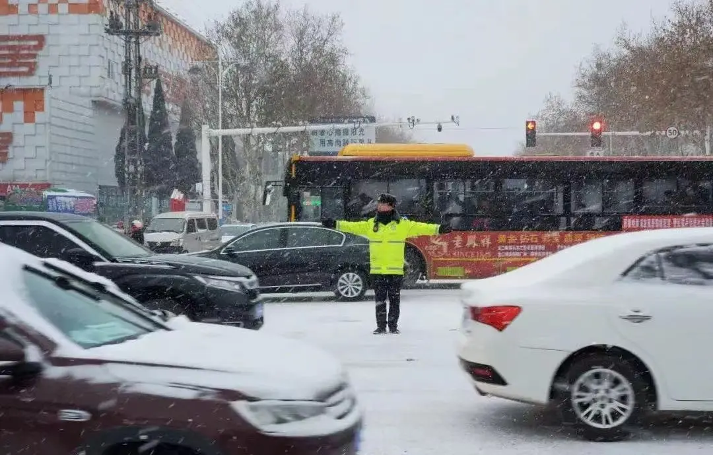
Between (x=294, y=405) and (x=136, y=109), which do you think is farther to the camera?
(x=136, y=109)

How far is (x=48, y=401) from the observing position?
3867mm

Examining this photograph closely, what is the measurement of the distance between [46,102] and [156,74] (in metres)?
18.6

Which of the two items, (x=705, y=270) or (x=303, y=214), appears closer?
(x=705, y=270)

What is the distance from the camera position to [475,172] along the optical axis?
2039 cm

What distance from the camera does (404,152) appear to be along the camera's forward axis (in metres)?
21.0

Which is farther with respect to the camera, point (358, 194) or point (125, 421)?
point (358, 194)

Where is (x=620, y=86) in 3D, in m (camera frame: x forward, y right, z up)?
(55.19, 16.28, 8.68)

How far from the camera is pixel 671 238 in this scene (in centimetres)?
645

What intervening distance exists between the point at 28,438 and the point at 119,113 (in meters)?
74.3

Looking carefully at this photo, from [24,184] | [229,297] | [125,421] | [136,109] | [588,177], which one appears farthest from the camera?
[24,184]

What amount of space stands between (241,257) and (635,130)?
45.0 metres

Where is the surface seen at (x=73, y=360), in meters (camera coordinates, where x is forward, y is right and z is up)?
(4.01, -1.27, -0.60)

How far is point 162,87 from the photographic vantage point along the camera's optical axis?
78750 mm

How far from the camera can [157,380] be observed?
13.1 feet

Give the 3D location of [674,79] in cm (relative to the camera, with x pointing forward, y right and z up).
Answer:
(3581, 1274, 592)

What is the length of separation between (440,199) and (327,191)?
256cm

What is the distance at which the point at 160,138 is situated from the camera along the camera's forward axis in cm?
7156

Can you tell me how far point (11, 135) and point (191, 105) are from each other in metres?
13.8

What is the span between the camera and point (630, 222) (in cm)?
2009

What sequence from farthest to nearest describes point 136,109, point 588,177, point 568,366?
point 136,109
point 588,177
point 568,366

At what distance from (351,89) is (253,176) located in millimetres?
14001

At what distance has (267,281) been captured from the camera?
16.5 m
